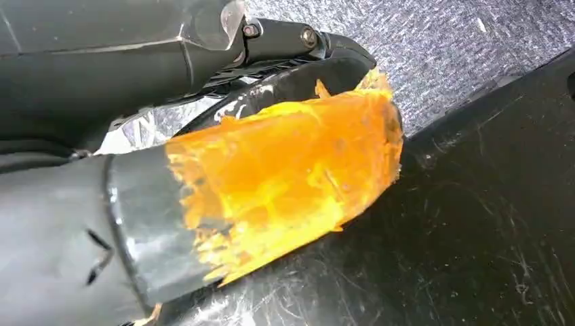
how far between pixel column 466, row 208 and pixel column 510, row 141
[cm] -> 2.7
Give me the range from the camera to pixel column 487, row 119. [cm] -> 7.9
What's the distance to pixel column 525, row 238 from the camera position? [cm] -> 6.8
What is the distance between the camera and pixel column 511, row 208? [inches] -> 2.8
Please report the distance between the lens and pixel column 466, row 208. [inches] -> 2.6
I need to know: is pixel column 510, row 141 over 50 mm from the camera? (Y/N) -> Y
